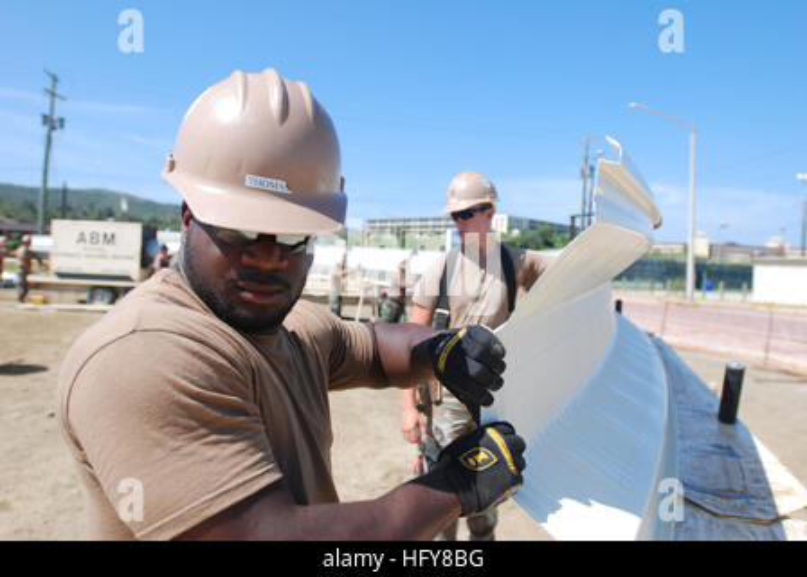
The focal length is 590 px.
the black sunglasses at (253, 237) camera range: 78.9 centimetres
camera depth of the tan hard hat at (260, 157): 78.3 centimetres
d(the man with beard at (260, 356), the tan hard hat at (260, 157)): 26.5 centimetres
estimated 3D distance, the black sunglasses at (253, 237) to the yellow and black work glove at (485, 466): 45.0 centimetres
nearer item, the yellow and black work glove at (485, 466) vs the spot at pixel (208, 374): The spot at pixel (208, 374)
